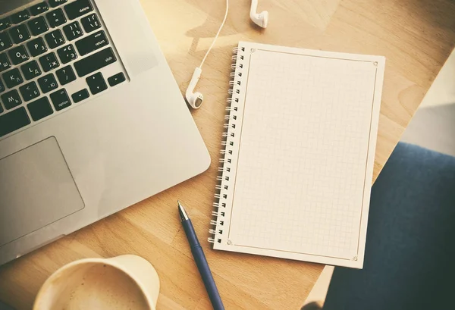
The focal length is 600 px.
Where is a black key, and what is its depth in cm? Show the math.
Location: (95, 61)
Edges: (76, 70), (113, 54)
Span in the image = sqrt((113 - 76)^2 + (70 - 54)^2) = 40 px
True span: about 3.8 cm
Distance from the camera = focal length * true span / span in the image = 600 * 3.8 / 40 = 57.0 cm
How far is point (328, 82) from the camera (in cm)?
60.6
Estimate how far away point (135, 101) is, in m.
0.584
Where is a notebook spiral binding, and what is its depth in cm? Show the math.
Location: (227, 146)
Edges: (215, 242), (240, 48)
Span in the image = sqrt((240 - 215)^2 + (242 - 48)^2) = 196 px
True span: about 19.5 cm
Distance from the camera = focal length * true span / span in the image = 600 * 19.5 / 196 = 59.7 cm
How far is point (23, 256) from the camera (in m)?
0.604
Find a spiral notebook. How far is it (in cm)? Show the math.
Location: (297, 154)
Edges: (287, 257), (309, 51)
Span in the image = sqrt((309 - 287)^2 + (257 - 51)^2) = 207 px
True span: about 20.6 cm
Distance from the camera = focal length * true span / span in the image = 600 * 20.6 / 207 = 59.7 cm
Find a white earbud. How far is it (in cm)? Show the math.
Location: (189, 92)
Edges: (193, 108), (197, 67)
Span in the image = sqrt((197 - 193)^2 + (108 - 67)^2) = 41 px
True span: about 4.1 cm
Distance from the camera = focal length * true span / span in the image = 600 * 4.1 / 41 = 60.0 cm
